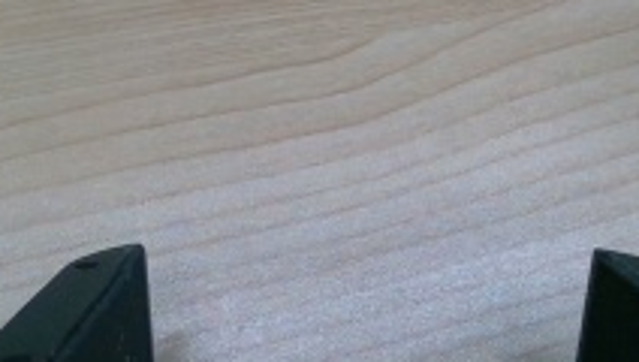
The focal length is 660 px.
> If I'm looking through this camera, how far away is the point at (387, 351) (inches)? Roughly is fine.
Roughly 4 in from the viewpoint.
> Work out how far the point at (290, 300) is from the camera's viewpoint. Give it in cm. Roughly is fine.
The depth is 11 cm.
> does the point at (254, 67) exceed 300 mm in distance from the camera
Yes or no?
No.
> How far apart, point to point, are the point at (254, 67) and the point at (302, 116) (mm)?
I'd say 17 mm.
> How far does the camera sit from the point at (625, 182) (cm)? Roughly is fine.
The camera is 13 cm from the point at (625, 182).
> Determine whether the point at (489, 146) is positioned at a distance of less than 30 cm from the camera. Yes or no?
Yes.
